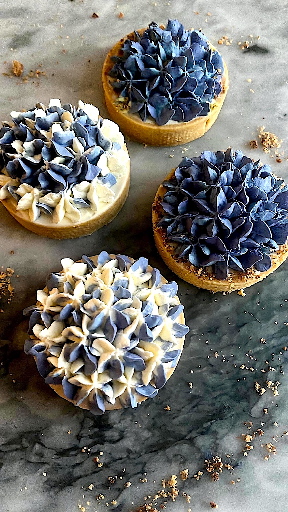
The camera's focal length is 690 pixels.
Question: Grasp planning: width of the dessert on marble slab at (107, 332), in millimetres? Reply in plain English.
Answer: A gripper closing on the dessert on marble slab at (107, 332) needs an opening of about 80 mm.

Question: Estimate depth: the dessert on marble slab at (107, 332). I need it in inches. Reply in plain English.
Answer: Along the camera's viewing axis, the dessert on marble slab at (107, 332) is 13.2 in out.

